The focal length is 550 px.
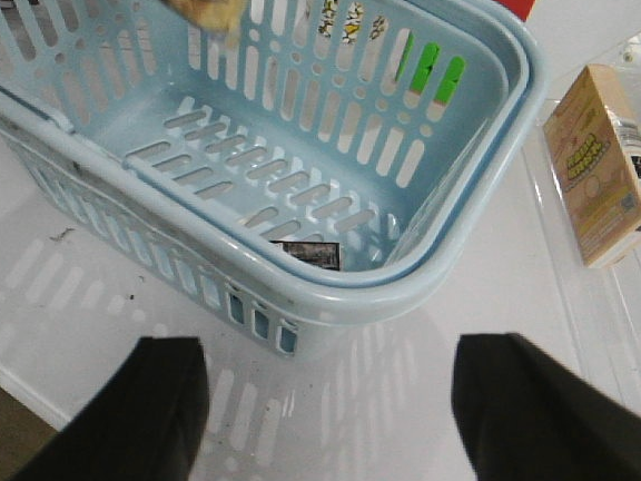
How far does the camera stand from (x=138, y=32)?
1.446 ft

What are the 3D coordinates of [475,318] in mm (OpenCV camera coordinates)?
(121, 61, 432)

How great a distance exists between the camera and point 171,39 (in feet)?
1.507

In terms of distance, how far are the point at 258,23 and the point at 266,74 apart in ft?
0.138

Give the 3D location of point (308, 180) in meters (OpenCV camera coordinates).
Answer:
(-0.010, -0.051, 0.466)

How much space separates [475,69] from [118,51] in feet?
0.885

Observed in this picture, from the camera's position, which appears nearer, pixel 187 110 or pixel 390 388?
pixel 390 388

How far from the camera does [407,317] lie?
42.3cm

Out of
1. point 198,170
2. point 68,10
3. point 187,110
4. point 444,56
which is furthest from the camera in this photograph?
point 187,110

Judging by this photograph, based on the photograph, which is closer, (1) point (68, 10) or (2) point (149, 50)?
(1) point (68, 10)

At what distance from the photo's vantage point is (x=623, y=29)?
0.647 meters

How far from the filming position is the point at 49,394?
360 mm

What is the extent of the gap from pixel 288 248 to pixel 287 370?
0.293ft

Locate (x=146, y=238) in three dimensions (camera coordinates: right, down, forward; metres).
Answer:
(-0.106, -0.001, 0.336)

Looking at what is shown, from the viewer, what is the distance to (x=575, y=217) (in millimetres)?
475

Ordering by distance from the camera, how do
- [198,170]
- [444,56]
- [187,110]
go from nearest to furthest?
[444,56]
[198,170]
[187,110]

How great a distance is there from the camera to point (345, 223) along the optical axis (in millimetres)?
450

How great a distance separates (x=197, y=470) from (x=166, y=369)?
28.1cm

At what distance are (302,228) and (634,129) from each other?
273 millimetres

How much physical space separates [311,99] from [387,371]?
226 millimetres

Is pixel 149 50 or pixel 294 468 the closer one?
pixel 294 468

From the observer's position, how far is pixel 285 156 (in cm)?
47.6

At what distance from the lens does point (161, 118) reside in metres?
0.478
